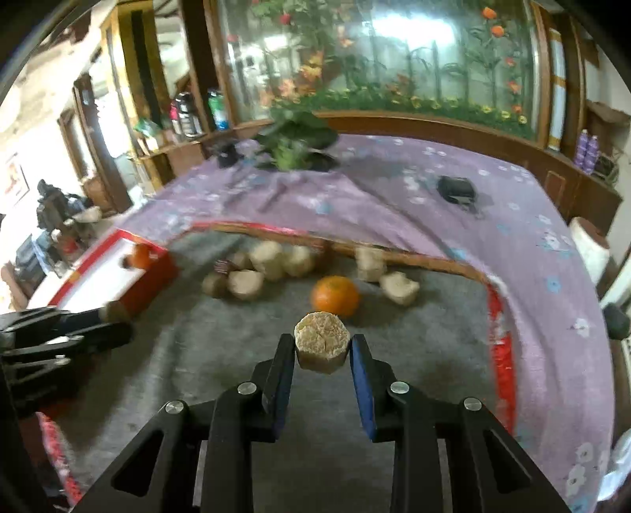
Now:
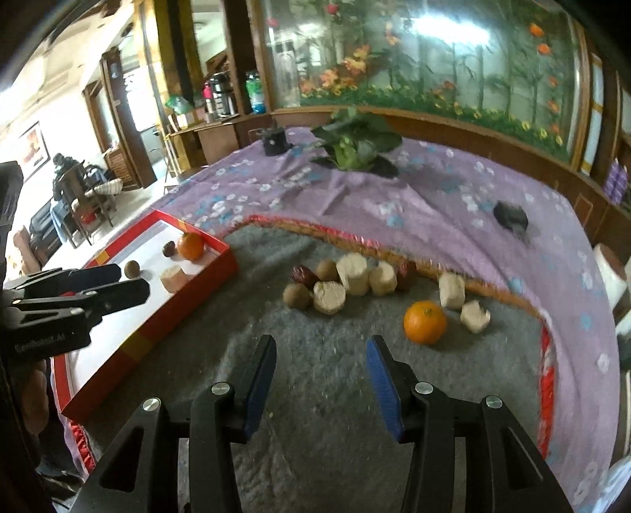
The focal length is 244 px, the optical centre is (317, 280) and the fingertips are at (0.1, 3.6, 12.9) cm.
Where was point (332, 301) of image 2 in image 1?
[245, 287]
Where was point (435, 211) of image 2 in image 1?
[367, 194]
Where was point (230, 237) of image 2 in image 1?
[174, 244]
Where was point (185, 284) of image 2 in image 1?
[129, 289]
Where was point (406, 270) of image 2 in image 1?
[322, 251]
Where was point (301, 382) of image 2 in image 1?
[216, 365]
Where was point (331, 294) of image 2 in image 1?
[245, 281]
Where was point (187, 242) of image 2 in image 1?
[138, 253]
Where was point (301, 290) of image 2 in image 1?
[220, 281]
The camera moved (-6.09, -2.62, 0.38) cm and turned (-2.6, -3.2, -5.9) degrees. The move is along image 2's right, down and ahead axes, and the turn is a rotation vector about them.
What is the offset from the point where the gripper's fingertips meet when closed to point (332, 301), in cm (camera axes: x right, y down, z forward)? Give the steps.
In image 1: (245, 287)
Lens distortion: small
With the camera's turn undone = (245, 287) rotated by (2.6, 3.2, 5.9) degrees = (260, 269)
Disparity in x = 260 - 332 = -72 px
Pixels from centre = 260 - 317 = -57 px
Depth = (focal length * move right - pixels from centre * move ahead) / disparity = (244 * (-6.09) - (-57) * 0.38) / (-72) = (-1485.96 - (-21.66)) / (-72) = -1464.3 / (-72) = 20.3 cm
Right of the camera = (x - centre x) * depth / focal length = (332 - 317) * 20.3 / 244 = 1.2 cm
Down from the camera = (y - centre y) * depth / focal length = (301 - 280) * 20.3 / 244 = 1.7 cm
Offset = (right, down, depth) - fingertips = (1.2, 1.7, 20.3) - (0.1, 3.6, 12.9) = (1.1, -1.9, 7.4) cm
Would closing now pinch that exact spot? no
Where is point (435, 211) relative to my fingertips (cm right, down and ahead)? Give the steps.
In image 1: (367, 194)
Lens distortion: too large to triangulate
Depth by eye ~ 27.0 cm
Right of the camera ~ 14.7 cm
Down from the camera ~ -8.6 cm
Offset = (right, down, depth) - fingertips = (14.7, -8.6, 27.0) - (0.1, 3.6, 12.9) = (14.6, -12.2, 14.1) cm
Would closing now pinch that exact spot? no
